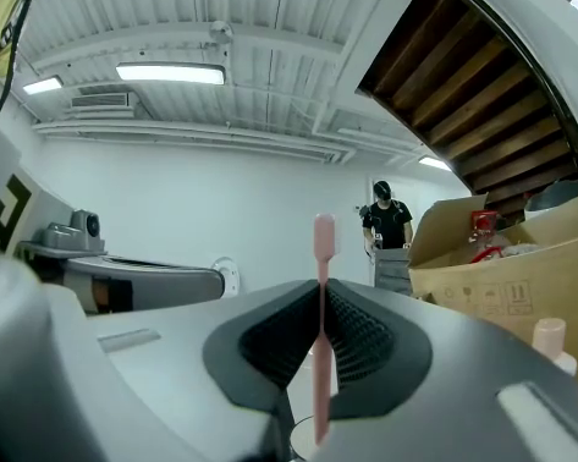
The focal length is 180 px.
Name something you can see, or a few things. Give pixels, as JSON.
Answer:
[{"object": "pink toothbrush", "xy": [323, 367]}]

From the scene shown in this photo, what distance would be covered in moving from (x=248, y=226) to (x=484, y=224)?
2446mm

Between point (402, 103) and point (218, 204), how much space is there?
2.562m

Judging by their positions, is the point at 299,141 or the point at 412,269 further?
the point at 299,141

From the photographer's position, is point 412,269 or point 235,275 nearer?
point 412,269

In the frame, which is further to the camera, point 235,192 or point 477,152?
point 235,192

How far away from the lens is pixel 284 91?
70.41 inches

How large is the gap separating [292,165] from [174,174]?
5.782 ft

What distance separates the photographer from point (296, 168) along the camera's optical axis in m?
2.720

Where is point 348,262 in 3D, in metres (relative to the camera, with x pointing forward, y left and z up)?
(2.670, -0.867, -0.480)

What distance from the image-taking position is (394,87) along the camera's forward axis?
127.3 centimetres

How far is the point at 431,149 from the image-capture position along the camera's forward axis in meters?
1.451

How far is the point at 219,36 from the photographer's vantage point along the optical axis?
0.887m

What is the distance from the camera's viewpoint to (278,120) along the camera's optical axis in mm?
2352

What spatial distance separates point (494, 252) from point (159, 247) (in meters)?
3.057

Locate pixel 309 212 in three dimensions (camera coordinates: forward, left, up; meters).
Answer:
(2.674, -0.297, 0.271)

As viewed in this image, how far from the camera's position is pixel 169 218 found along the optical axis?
7.981ft

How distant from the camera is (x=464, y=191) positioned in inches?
118.69
